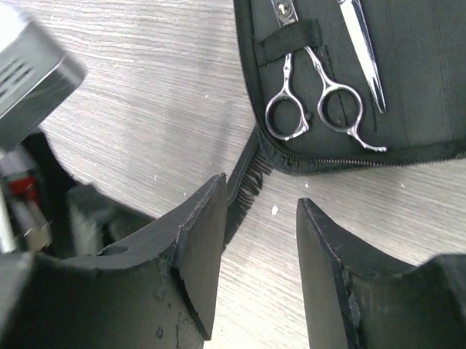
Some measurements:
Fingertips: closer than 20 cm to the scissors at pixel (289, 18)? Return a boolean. true
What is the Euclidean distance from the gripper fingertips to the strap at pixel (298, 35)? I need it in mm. Looks like 105 mm.
